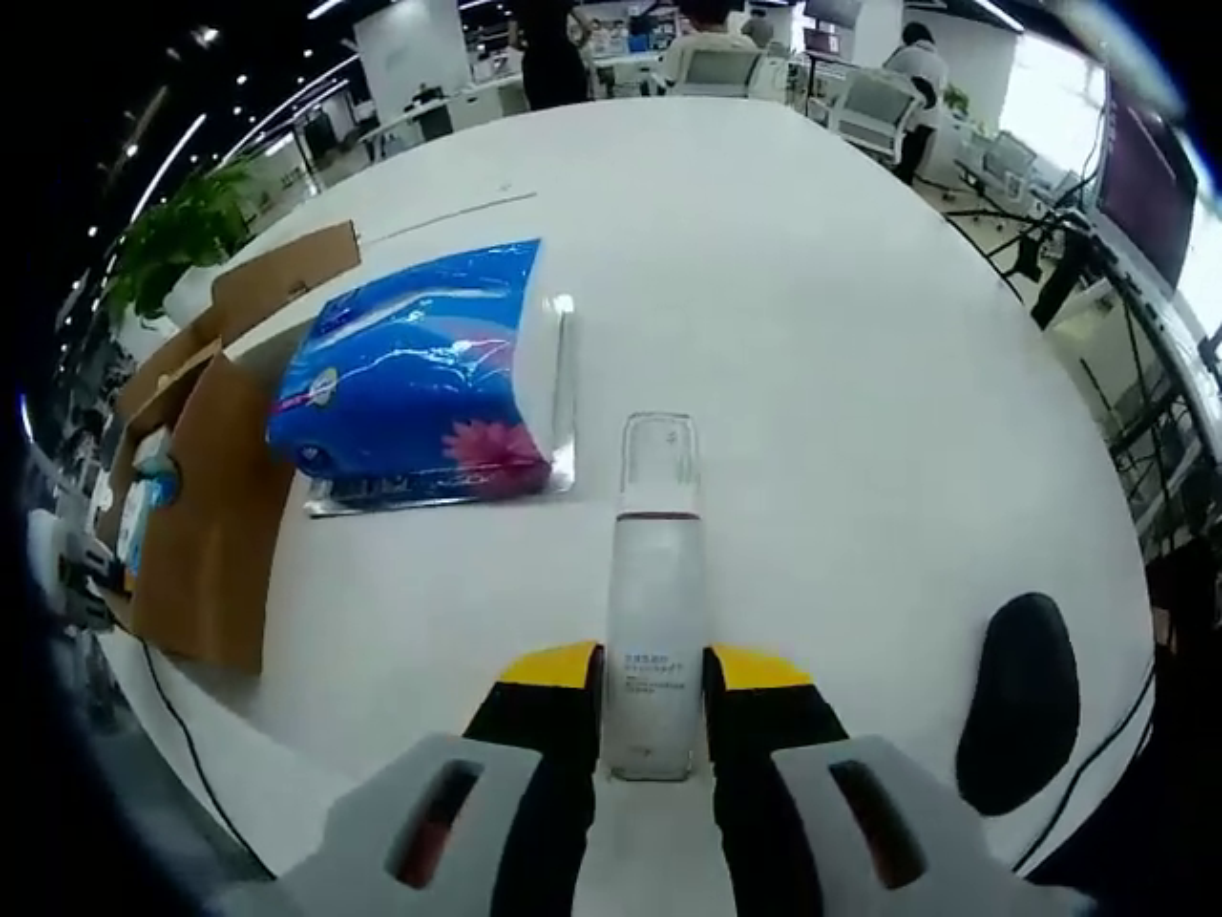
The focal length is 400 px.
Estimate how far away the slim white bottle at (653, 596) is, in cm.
11.4
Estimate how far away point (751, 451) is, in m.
0.16
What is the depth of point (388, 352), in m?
0.12
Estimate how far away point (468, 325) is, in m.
0.13
